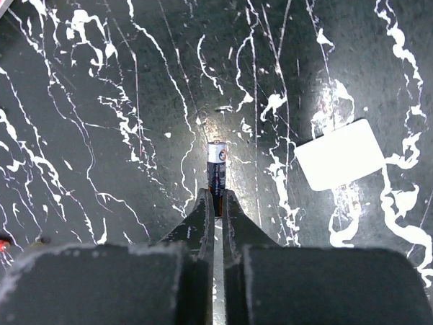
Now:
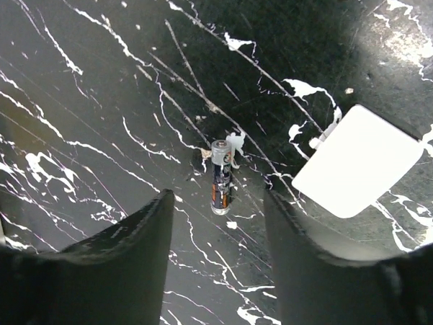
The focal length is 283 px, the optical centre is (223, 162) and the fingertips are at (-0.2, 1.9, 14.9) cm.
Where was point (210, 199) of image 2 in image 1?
[226, 134]
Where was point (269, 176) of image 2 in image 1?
[281, 138]
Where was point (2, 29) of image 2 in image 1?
out of view
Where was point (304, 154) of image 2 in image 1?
[314, 134]
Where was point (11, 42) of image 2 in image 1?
out of view
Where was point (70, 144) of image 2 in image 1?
[135, 27]
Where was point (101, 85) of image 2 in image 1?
[206, 2]
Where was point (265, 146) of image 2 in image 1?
[293, 115]
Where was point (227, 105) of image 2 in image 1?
[288, 74]
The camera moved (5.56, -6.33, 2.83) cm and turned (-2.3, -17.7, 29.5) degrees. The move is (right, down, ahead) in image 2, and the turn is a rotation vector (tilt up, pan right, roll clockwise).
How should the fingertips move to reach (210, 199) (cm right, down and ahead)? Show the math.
Match in image 1: (226, 134)
Lens distortion: small
Corrected for the turn = (226, 134) rotated by (2.3, 17.7, -29.5) degrees = (294, 101)
Disparity in y = 101 - 199 = -98 px
Pixels from centre = 101 - 162 = -61 px
Depth = (focal length * move down - pixels from centre * move ahead) / disparity = (283 * (-6.33) - (-61) * 2.83) / (-98) = (-1791.39 - (-172.63)) / (-98) = -1618.76 / (-98) = 16.5 cm
Right of the camera = (x - centre x) * depth / focal length = (210 - 223) * 16.5 / 283 = -0.8 cm
Down from the camera = (y - centre y) * depth / focal length = (199 - 162) * 16.5 / 283 = 2.2 cm
Offset = (right, down, depth) - fingertips = (-0.8, 2.2, 16.5) - (-0.2, 1.9, 14.9) = (-0.6, 0.3, 1.6) cm
Between the fingers? maybe
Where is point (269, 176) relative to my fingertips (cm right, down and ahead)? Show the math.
Match in image 1: (281, 138)
Lens distortion: small
Corrected for the turn = (281, 138) rotated by (2.3, 17.7, -29.5) degrees = (352, 71)
Disparity in y = 71 - 176 = -105 px
Pixels from centre = 71 - 162 = -91 px
Depth = (focal length * move down - pixels from centre * move ahead) / disparity = (283 * (-6.33) - (-91) * 2.83) / (-105) = (-1791.39 - (-257.53)) / (-105) = -1533.86 / (-105) = 14.6 cm
Right of the camera = (x - centre x) * depth / focal length = (269 - 223) * 14.6 / 283 = 2.4 cm
Down from the camera = (y - centre y) * depth / focal length = (176 - 162) * 14.6 / 283 = 0.7 cm
Offset = (right, down, depth) - fingertips = (2.4, 0.7, 14.6) - (-0.2, 1.9, 14.9) = (2.6, -1.2, -0.3) cm
Between the fingers? maybe
